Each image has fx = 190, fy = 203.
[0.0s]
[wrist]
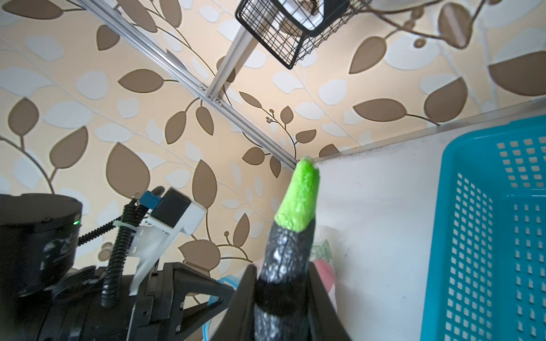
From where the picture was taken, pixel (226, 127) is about 28.4 inches away.
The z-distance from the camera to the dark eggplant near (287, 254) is 2.7 inches.
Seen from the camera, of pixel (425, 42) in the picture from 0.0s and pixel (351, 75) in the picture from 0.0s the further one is pixel (351, 75) in the picture from 0.0s.
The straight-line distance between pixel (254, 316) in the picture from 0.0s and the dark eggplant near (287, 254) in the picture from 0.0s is 0.8 inches.
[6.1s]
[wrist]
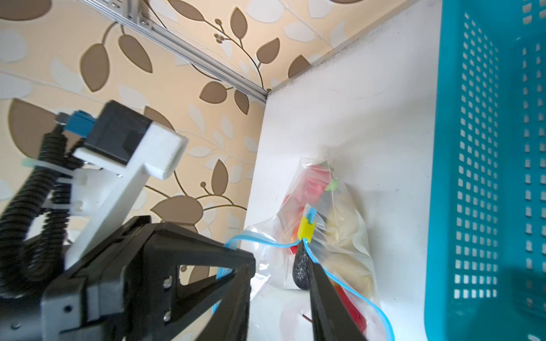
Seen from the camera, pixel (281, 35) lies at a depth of 19.2 inches.
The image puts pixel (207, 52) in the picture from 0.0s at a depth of 21.2 inches.
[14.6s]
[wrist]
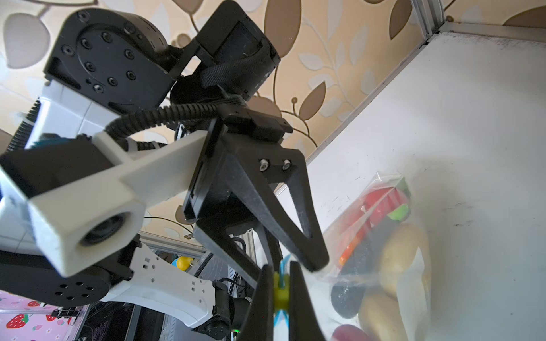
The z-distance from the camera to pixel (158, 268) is 11.6 inches.
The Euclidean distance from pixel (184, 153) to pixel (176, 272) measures 11.7 inches.
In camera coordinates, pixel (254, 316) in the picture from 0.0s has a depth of 2.4 inches.
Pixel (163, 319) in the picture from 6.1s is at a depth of 4.9 inches.
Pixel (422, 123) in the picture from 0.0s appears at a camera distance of 17.5 inches.
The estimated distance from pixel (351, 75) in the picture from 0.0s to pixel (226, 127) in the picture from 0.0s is 18.5 inches.
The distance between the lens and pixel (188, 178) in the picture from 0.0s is 24.6 inches.
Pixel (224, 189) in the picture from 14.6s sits 5.3 inches from the camera.
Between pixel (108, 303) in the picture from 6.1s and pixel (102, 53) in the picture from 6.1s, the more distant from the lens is pixel (102, 53) in the picture from 6.1s.
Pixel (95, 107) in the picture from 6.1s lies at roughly 18.2 inches from the camera.
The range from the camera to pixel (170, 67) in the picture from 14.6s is 6.0 inches.
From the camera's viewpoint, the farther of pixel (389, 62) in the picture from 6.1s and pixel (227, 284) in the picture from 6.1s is pixel (389, 62) in the picture from 6.1s.
